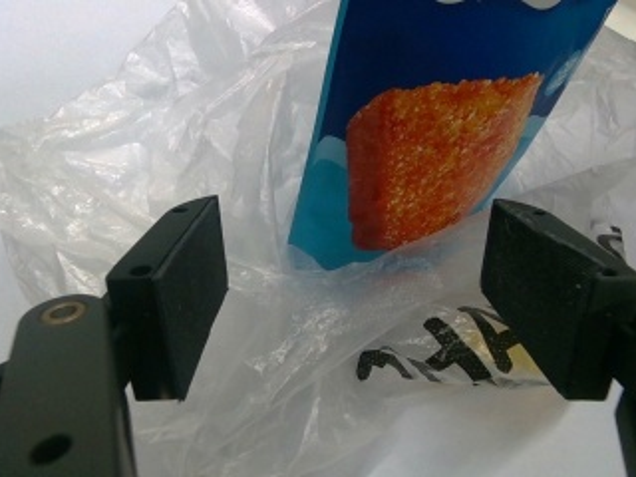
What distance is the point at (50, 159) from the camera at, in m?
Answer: 0.198 metres
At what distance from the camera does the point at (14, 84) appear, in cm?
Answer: 23.9 centimetres
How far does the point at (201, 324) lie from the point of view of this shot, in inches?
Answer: 3.7 inches
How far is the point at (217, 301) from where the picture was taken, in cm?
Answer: 10.6 centimetres
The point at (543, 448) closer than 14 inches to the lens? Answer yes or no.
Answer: yes
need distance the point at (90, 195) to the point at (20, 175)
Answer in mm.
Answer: 33 millimetres
